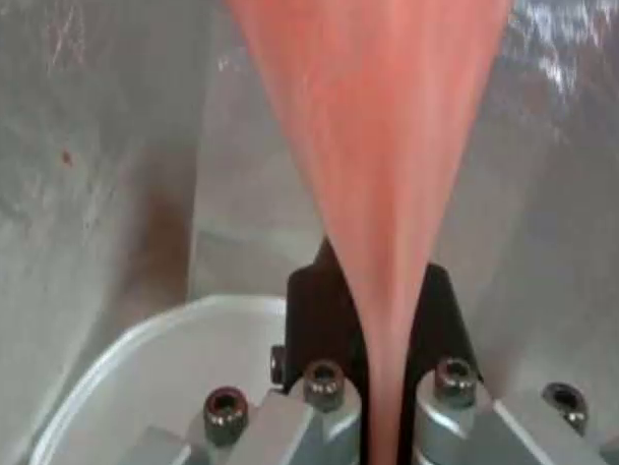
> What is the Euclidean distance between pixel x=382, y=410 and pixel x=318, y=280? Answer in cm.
3.0 centimeters
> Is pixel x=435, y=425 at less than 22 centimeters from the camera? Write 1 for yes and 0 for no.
1
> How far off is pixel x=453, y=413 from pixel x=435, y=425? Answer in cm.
0.4 centimeters
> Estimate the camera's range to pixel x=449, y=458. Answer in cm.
9.2 centimeters
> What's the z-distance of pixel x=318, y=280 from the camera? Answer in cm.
12.2 centimeters
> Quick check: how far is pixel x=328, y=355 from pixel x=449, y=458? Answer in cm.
2.9 centimeters
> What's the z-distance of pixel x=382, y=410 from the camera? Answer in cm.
10.2 centimeters
